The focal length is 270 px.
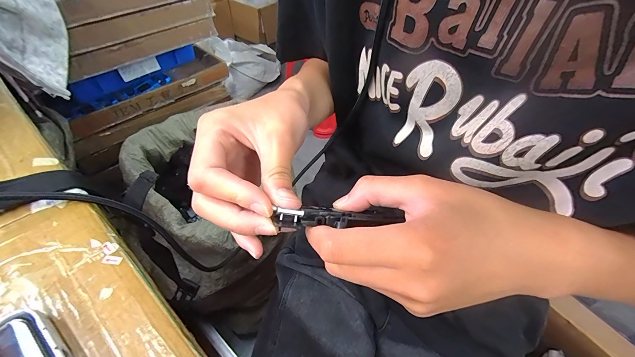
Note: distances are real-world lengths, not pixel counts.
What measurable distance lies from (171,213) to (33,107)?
40.2 cm

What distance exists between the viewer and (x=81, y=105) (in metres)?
0.66

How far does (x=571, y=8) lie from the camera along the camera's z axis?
14.2 centimetres

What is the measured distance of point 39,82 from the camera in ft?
1.55

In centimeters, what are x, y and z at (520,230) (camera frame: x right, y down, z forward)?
(9.9, 2.5, 13.2)

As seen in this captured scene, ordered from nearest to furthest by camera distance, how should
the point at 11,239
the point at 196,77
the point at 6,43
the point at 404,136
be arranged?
the point at 11,239
the point at 404,136
the point at 6,43
the point at 196,77

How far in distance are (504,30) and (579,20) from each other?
1.31 inches

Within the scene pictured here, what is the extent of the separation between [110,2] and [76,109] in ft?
0.87

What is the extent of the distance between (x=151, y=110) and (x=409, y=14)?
75.9 cm

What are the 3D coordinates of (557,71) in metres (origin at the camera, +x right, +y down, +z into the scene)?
(0.140, -0.062, 0.157)

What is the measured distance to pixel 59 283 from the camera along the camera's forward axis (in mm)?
155

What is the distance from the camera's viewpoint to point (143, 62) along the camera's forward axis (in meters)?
0.70

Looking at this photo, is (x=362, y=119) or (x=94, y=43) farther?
(x=94, y=43)

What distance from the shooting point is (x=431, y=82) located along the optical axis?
21.1 cm

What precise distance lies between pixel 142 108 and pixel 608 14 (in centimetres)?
85.4

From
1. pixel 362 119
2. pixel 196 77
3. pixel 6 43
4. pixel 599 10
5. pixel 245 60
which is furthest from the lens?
pixel 245 60

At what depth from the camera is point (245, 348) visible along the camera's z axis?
2.679ft

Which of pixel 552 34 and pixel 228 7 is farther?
pixel 228 7

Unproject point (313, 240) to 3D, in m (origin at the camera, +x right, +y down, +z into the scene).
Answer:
(-0.002, 0.032, 0.139)

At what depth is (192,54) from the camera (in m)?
0.82

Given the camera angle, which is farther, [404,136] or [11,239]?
[404,136]

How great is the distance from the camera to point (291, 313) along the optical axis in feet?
1.05

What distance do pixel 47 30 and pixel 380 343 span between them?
0.77 metres
